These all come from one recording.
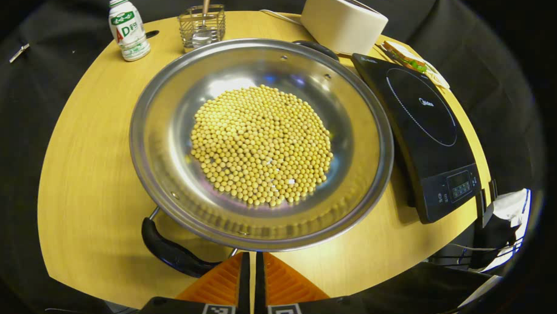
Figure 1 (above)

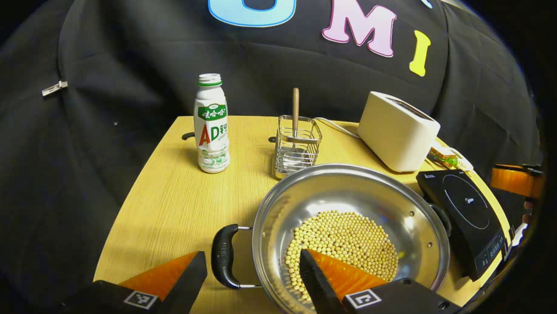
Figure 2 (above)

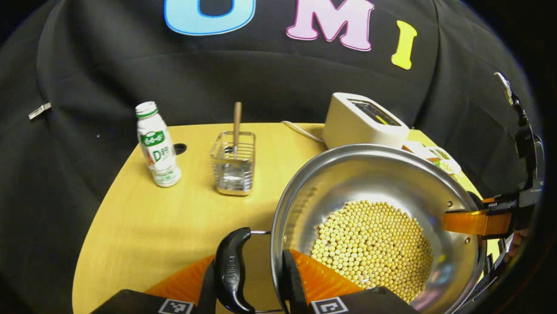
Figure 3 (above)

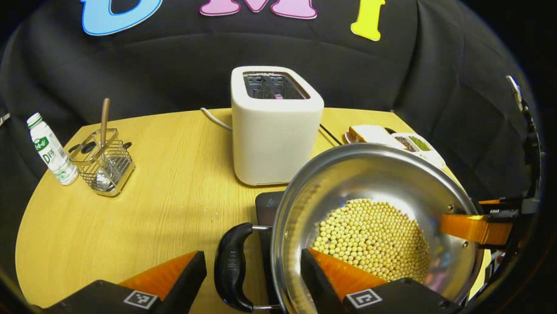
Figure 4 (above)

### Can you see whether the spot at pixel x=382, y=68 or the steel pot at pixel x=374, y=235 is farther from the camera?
The spot at pixel x=382, y=68

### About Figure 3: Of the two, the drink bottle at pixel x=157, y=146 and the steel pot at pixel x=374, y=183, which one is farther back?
The drink bottle

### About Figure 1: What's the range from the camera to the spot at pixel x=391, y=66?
13.0 inches

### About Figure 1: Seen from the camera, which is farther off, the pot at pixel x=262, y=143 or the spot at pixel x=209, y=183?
The pot at pixel x=262, y=143

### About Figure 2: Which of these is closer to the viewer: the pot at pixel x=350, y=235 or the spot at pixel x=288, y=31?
The pot at pixel x=350, y=235

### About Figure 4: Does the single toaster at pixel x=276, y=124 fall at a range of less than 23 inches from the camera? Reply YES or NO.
YES

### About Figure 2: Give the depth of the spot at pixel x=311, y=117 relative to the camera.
31.3 inches

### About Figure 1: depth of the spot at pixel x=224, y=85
9.2 inches

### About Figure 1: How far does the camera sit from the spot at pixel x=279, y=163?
8.5 inches

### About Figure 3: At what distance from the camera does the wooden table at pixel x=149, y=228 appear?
10.7 inches

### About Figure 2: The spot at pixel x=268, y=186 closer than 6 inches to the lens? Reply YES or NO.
NO

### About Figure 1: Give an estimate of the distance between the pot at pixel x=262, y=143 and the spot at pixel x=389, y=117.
7.8 inches

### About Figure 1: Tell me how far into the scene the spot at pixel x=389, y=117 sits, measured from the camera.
10.2 inches

